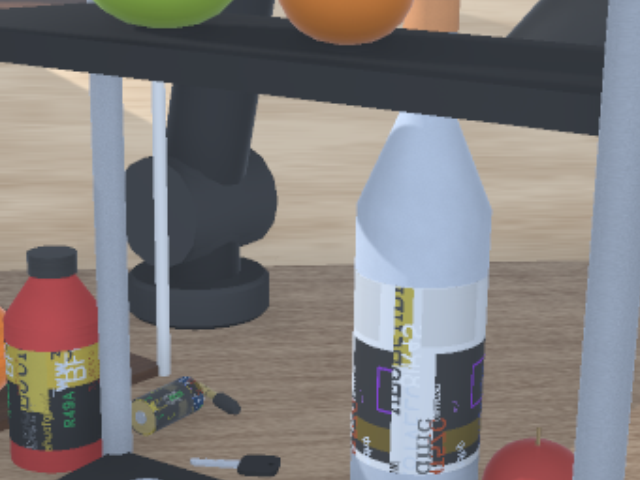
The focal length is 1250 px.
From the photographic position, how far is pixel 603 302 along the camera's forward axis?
41.9 cm

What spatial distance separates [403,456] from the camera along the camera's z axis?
69.9 cm

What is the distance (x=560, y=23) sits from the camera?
0.75 meters

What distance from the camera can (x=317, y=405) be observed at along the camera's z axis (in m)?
0.90

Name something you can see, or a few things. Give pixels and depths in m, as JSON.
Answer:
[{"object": "key", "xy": [245, 465], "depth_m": 0.797}, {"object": "battery", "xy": [166, 405], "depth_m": 0.849}]

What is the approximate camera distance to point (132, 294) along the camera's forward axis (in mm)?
1078

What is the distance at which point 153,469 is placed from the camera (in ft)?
2.52
